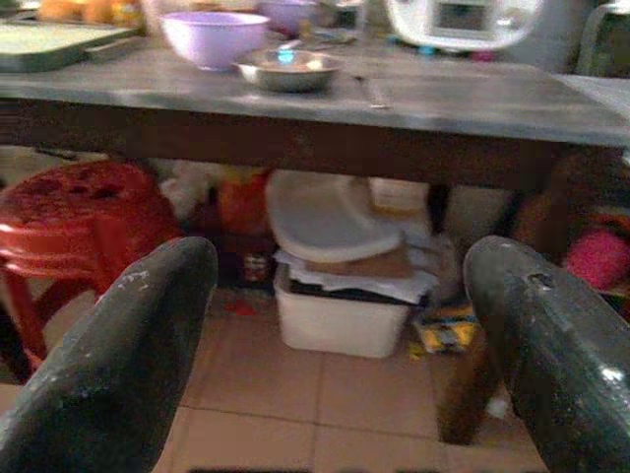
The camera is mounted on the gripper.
**Which is closer to the camera if you compare the point at (341, 300) and the point at (575, 148)?
A. the point at (341, 300)
B. the point at (575, 148)**
B. the point at (575, 148)

**From where this photo was taken, how far away is the point at (169, 369)?
A. 0.042 metres
B. 0.071 metres**
B. 0.071 metres

**Give the depth of the point at (56, 236) relative to the camera.
A. 0.666 metres
B. 1.017 metres
C. 0.436 metres
D. 0.285 metres**
A. 0.666 metres

**Which of the point at (511, 320) and the point at (109, 87) is at the front, depth-wise?
A. the point at (109, 87)
B. the point at (511, 320)**
B. the point at (511, 320)

**What's the range from the camera to the point at (180, 282)?
A. 0.077 metres
B. 0.137 metres**
A. 0.077 metres

